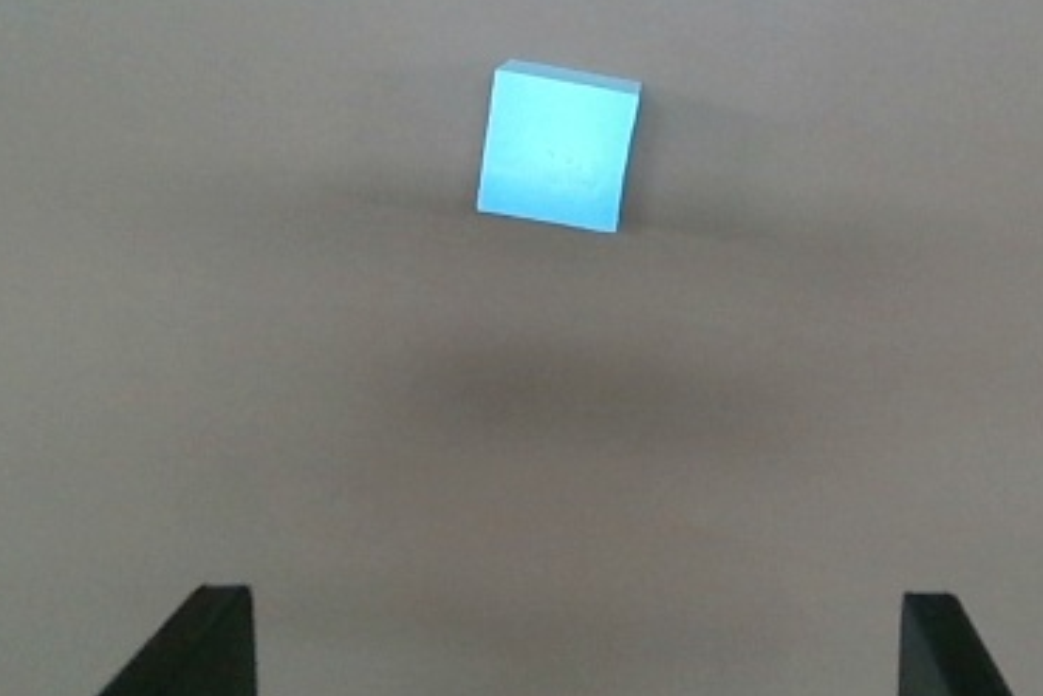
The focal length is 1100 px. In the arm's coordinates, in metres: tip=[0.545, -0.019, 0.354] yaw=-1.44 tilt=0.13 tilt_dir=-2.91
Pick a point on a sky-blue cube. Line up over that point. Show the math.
Sky-blue cube: pixel (561, 145)
Spot straight below the gripper: (615, 191)
Gap right in the picture ≈ -0.022 m
Gap up in the picture ≈ 0.019 m
Picture right, in the arm's axes = (cos(yaw), sin(yaw)) = (cos(-1.44), sin(-1.44)) = (0.130, -0.991)
Picture up, in the arm's axes = (-sin(yaw), cos(yaw)) = (0.991, 0.130)
Move = gap right * picture right + gap up * picture up = -0.022 * (0.130, -0.991) + 0.019 * (0.991, 0.130) = (0.016, 0.024) m
Target = tip + move = (0.545, -0.019) + (0.016, 0.024) = (0.561, 0.005) m
Length of the move = sqrt(0.016^2 + 0.024^2) = 0.029 m
Lined up to begin with (within 0.02 m)? 0.029 >= 0.02, so no
